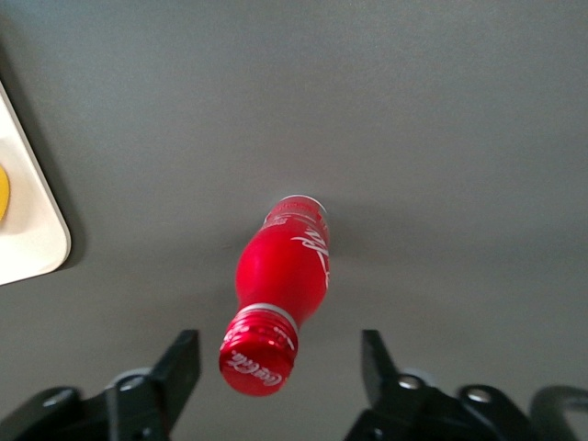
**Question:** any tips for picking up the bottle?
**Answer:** Grip it around the body with light, even force so it doesn't slip or get crushed.

**Question:** What depth does the camera see the bottle at (284, 265) at?
**Answer:** About 15.2 centimetres from the camera.

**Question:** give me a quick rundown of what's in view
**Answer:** A red item with white lettering is on a plain grey surface, near the middle of the view. At the left edge, part of a pale flat item with a rounded corner is visible, with something yellow on it. Black gripper parts show along the bottom.

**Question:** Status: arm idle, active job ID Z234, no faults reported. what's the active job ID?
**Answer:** The active job ID is Z234.

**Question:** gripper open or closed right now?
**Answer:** It's open, with a clear gap between the two fingers.

